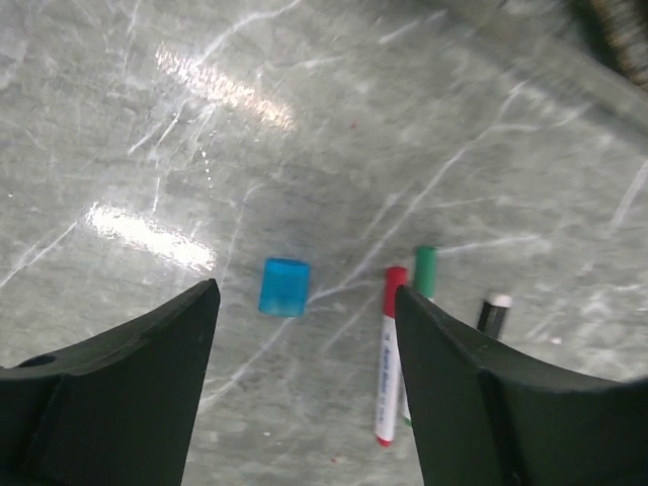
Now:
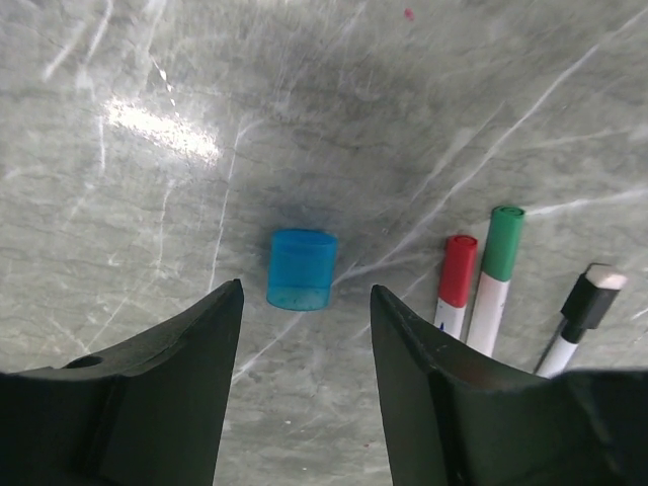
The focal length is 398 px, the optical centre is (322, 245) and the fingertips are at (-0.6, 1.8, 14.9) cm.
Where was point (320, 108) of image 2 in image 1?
[300, 178]
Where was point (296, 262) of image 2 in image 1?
[282, 279]
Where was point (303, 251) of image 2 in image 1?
[287, 270]
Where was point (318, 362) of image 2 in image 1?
[294, 373]
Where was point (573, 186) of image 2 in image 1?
[467, 234]
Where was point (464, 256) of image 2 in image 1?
[399, 282]
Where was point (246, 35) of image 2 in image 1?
[257, 134]
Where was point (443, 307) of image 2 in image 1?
[389, 322]
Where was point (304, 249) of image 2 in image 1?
[287, 269]
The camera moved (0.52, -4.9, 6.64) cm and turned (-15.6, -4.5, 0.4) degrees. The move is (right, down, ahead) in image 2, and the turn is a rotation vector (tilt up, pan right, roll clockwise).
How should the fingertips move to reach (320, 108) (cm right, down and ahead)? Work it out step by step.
In image 1: (300, 178)
Lens distortion: small
With the camera's turn undone = (300, 178) rotated by (15.6, 4.5, -0.4) degrees = (330, 58)
Parallax in y = 58 - 108 = -50 px
Pixels from centre = 58 - 245 = -187 px
Depth = (focal length × move down - pixels from centre × move ahead) / parallax = (398 × (-4.9) - (-187) × 6.64) / (-50) = (-1950.2 - (-1241.68)) / (-50) = -708.52 / (-50) = 14.2 cm
Right of the camera = (x - centre x) × depth / focal length = (320 - 322) × 14.2 / 398 = -0.1 cm
Down from the camera = (y - centre y) × depth / focal length = (108 - 245) × 14.2 / 398 = -4.9 cm
Offset = (right, down, depth) - fingertips = (-0.1, -4.9, 14.2) - (-0.6, 1.8, 14.9) = (0.5, -6.7, -0.7) cm
Would the fingertips close on that exact spot? no
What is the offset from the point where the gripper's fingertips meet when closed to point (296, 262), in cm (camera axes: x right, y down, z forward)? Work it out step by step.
In image 1: (282, 279)
Lens distortion: small
With the camera's turn undone = (282, 279) rotated by (15.6, 4.5, -0.4) degrees = (313, 170)
Parallax in y = 170 - 262 = -92 px
Pixels from centre = 170 - 245 = -75 px
Depth = (focal length × move down - pixels from centre × move ahead) / parallax = (398 × (-4.9) - (-75) × 6.64) / (-92) = (-1950.2 - (-498)) / (-92) = -1452.2 / (-92) = 15.8 cm
Right of the camera = (x - centre x) × depth / focal length = (296 - 322) × 15.8 / 398 = -1.0 cm
Down from the camera = (y - centre y) × depth / focal length = (262 - 245) × 15.8 / 398 = 0.7 cm
Offset = (right, down, depth) - fingertips = (-1.0, 0.7, 15.8) - (-0.6, 1.8, 14.9) = (-0.4, -1.1, 0.9) cm
Would the fingertips close on that exact spot? maybe
